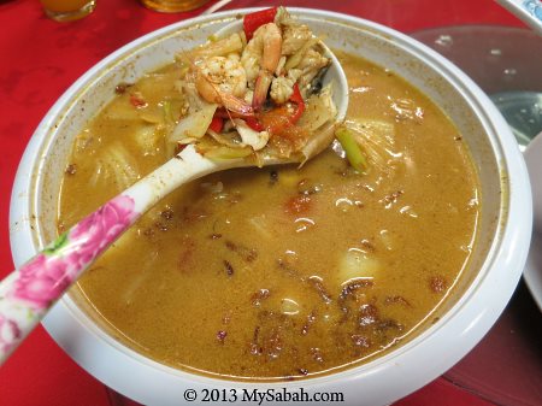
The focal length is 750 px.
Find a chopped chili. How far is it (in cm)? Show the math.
Location: (258, 21)
Endpoints: (245, 30), (277, 7)
Apparent span = √((277 − 245)² + (30 − 7)²) = 39 px
True span ≈ 2.2 cm
Depth = focal length × true span / apparent span = 750 × 2.2 / 39 = 42.3 cm
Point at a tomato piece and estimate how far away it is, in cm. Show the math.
Location: (298, 103)
Endpoints: (296, 83), (296, 122)
Apparent span = 122 − 83 = 39 px
True span ≈ 2.0 cm
Depth = focal length × true span / apparent span = 750 × 2.0 / 39 = 38.5 cm
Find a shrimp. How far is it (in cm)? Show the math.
Location: (263, 59)
Endpoints: (254, 107), (269, 23)
Apparent span = √((269 − 254)² + (107 − 23)²) = 85 px
True span ≈ 4.4 cm
Depth = focal length × true span / apparent span = 750 × 4.4 / 85 = 38.8 cm
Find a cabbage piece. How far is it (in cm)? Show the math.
Location: (318, 122)
Endpoints: (310, 158), (328, 84)
Apparent span = √((328 − 310)² + (158 − 84)²) = 76 px
True span ≈ 3.9 cm
Depth = focal length × true span / apparent span = 750 × 3.9 / 76 = 38.5 cm
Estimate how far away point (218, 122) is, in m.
0.377
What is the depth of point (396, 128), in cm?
41.7
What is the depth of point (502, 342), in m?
0.395
